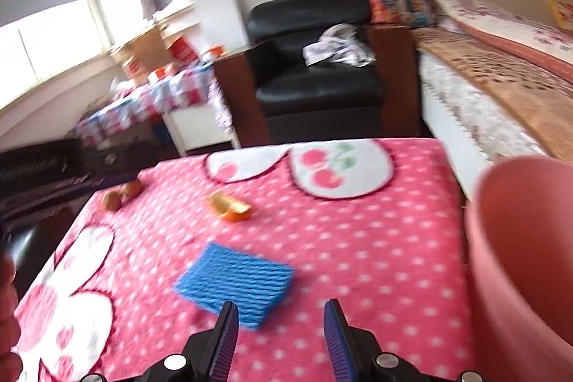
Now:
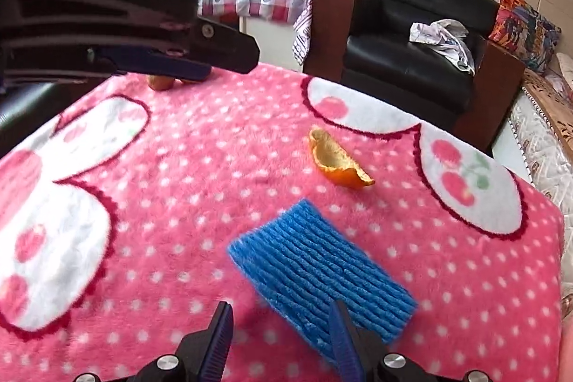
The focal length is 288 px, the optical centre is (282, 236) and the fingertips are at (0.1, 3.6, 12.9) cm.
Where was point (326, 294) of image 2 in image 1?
[231, 287]
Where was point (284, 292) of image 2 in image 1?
[206, 296]
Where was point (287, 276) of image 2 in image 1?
[206, 287]
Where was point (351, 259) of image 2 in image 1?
[245, 262]
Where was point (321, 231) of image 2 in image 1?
[223, 255]
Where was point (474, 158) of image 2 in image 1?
[339, 148]
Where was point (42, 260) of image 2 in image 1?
[76, 340]
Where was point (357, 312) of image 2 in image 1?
[252, 289]
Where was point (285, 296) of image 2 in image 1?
[207, 298]
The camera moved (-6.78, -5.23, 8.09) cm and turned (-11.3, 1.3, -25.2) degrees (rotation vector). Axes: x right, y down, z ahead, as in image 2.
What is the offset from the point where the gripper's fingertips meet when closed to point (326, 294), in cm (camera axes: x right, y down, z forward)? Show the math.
In image 1: (231, 287)
Lens distortion: small
Corrected for the turn = (231, 287) rotated by (11.3, -1.3, 25.2) degrees = (220, 204)
Shift in x = 220 − 326 = -106 px
Pixels from centre = 220 − 282 = -62 px
Depth = (focal length × move right − pixels from centre × move ahead) / shift = (288 × (-6.78) − (-62) × 8.09) / (-106) = (-1952.64 − (-501.58)) / (-106) = -1451.06 / (-106) = 13.7 cm
Right of the camera = (x − centre x) × depth / focal length = (326 − 282) × 13.7 / 288 = 2.1 cm
Down from the camera = (y − centre y) × depth / focal length = (294 − 236) × 13.7 / 288 = 2.8 cm
From the fingertips = (right, down, depth) − fingertips = (2.1, 2.8, 13.7) − (0.1, 3.6, 12.9) = (2.0, -0.8, 0.8) cm
Would closing now pinch that exact spot? maybe
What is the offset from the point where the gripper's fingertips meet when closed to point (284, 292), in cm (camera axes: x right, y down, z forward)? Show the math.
In image 1: (206, 296)
Lens distortion: small
Corrected for the turn = (206, 296) rotated by (11.3, -1.3, 25.2) degrees = (194, 201)
Shift in y = 201 − 292 = -91 px
Pixels from centre = 201 − 236 = -35 px
Depth = (focal length × move down − pixels from centre × move ahead) / shift = (288 × (-5.23) − (-35) × 8.09) / (-91) = (-1506.24 − (-283.15)) / (-91) = -1223.09 / (-91) = 13.4 cm
Right of the camera = (x − centre x) × depth / focal length = (284 − 282) × 13.4 / 288 = 0.1 cm
Down from the camera = (y − centre y) × depth / focal length = (292 − 236) × 13.4 / 288 = 2.6 cm
From the fingertips = (right, down, depth) − fingertips = (0.1, 2.6, 13.4) − (0.1, 3.6, 12.9) = (0.0, -1.0, 0.5) cm
Would closing now pinch that exact spot? maybe
